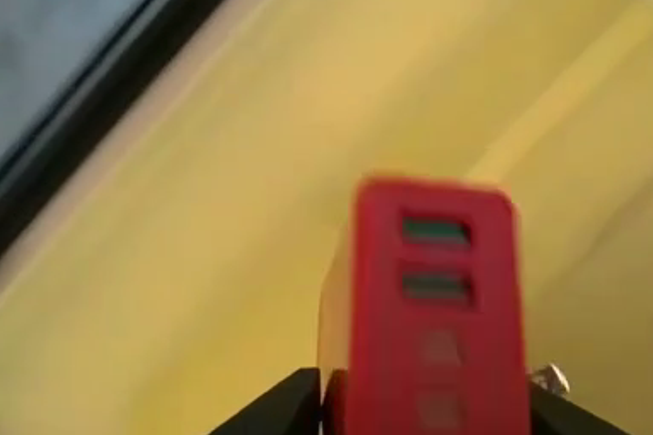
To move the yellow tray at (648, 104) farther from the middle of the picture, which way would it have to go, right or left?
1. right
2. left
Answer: 1.
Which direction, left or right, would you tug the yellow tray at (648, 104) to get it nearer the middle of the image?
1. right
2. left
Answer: 2.
